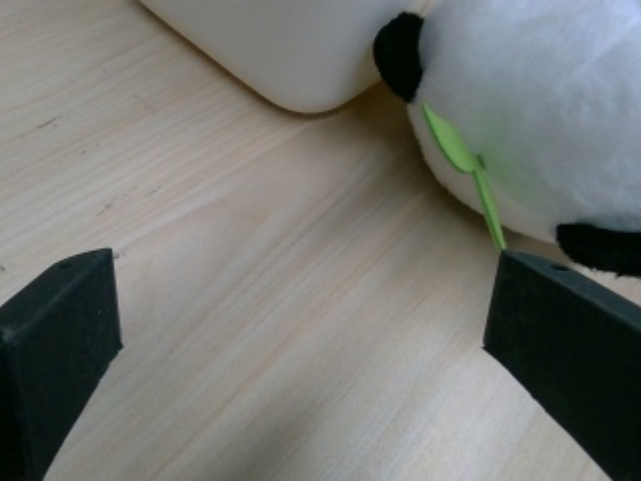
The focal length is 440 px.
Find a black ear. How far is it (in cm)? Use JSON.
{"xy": [637, 255], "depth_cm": 13.8}
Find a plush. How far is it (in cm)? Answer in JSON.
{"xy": [555, 77], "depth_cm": 13.2}
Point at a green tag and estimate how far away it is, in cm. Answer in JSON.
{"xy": [465, 163], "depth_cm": 16.1}
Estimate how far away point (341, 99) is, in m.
0.22
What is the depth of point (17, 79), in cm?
22.3
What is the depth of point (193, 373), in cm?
15.9
